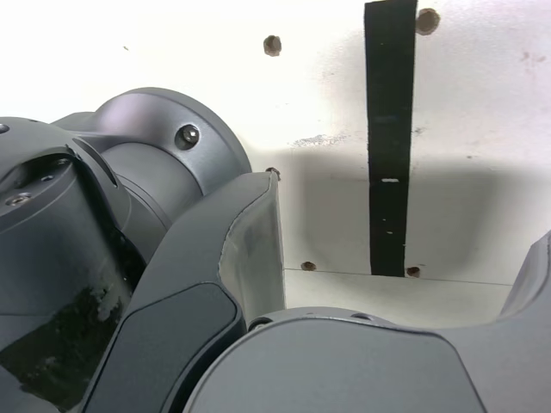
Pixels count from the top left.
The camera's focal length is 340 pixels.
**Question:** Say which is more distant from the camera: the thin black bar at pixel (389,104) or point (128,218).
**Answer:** thin black bar at pixel (389,104)

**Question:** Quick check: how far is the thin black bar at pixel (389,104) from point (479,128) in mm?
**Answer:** 41

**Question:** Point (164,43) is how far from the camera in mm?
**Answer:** 163

